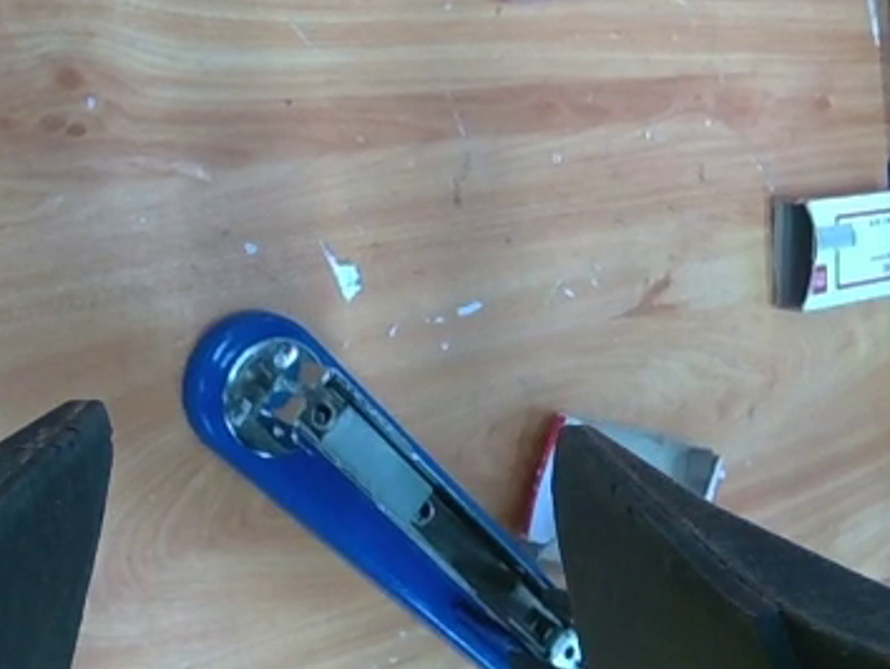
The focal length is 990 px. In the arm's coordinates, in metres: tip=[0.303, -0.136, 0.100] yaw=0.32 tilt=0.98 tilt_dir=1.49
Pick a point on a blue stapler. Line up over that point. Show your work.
Blue stapler: at (270, 396)
Where the gripper would land: (132, 391)
Gap right in the image ~ 0.029 m
Gap up in the image ~ 0.000 m
Image right, in the arm's axes = (cos(yaw), sin(yaw)) = (cos(0.32), sin(0.32)) = (0.949, 0.315)
Image up, in the arm's axes = (-sin(yaw), cos(yaw)) = (-0.315, 0.949)
Move = gap right * image right + gap up * image up = 0.029 * (0.949, 0.315) + 0.000 * (-0.315, 0.949) = (0.028, 0.009) m
Goal = tip + move = (0.303, -0.136) + (0.028, 0.009) = (0.331, -0.127) m
Length of the move = sqrt(0.028**2 + 0.009**2) = 0.029 m
Lined up to begin with (within 0.02 m)? 0.029 >= 0.02, so no
